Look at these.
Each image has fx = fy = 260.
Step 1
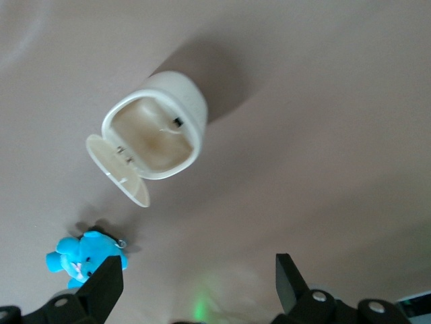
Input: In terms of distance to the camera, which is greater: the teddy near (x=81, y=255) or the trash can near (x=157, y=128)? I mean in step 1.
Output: The teddy is farther.
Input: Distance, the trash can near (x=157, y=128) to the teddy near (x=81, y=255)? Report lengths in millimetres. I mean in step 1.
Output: Straight line: 463 millimeters.
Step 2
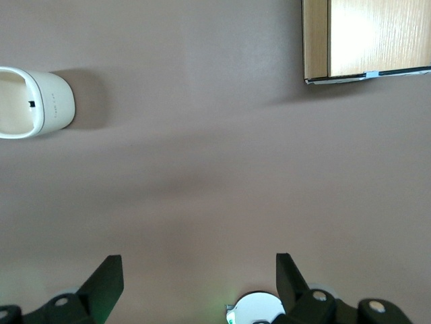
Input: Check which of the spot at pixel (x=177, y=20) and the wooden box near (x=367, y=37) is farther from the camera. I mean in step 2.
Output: The spot at pixel (x=177, y=20) sits farther back.
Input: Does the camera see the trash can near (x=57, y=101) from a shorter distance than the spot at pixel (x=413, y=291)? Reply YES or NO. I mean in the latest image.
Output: YES.
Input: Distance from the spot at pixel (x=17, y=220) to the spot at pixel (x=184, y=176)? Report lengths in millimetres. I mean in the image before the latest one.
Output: About 533 millimeters apart.
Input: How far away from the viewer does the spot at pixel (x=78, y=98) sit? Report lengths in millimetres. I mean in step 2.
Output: Maybe 595 millimeters.
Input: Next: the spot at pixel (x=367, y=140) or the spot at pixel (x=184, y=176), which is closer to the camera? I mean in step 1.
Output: Looks like the spot at pixel (x=367, y=140).
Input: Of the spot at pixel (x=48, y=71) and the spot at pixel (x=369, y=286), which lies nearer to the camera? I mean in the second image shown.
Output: Pretty sure it's the spot at pixel (x=48, y=71).
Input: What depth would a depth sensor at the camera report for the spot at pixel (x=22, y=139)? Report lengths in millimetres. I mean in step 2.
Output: That's 627 millimeters.
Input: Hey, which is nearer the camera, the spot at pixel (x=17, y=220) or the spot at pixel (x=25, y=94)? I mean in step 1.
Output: the spot at pixel (x=25, y=94)
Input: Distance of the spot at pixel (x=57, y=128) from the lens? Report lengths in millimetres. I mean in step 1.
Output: The spot at pixel (x=57, y=128) sits about 535 millimeters away.
